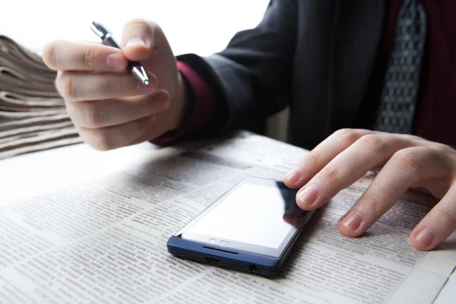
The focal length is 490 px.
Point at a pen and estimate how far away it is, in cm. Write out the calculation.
Location: (111, 42)
Edge pixels: (92, 22), (148, 83)
Span in pixels = √((148 - 92)² + (83 - 22)²) = 83 px
Real span ≈ 6.5 cm
Distance from the camera = focal length · real span / span in pixels = 490 · 6.5 / 83 = 38.4 cm
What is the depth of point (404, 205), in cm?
35.3
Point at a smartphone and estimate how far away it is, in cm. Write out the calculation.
Location: (245, 229)
Edge pixels: (169, 251), (311, 212)
Span in pixels = √((311 - 169)² + (251 - 212)²) = 147 px
Real span ≈ 9.3 cm
Distance from the camera = focal length · real span / span in pixels = 490 · 9.3 / 147 = 31.0 cm
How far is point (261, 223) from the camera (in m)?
0.319
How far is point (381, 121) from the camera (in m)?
0.570
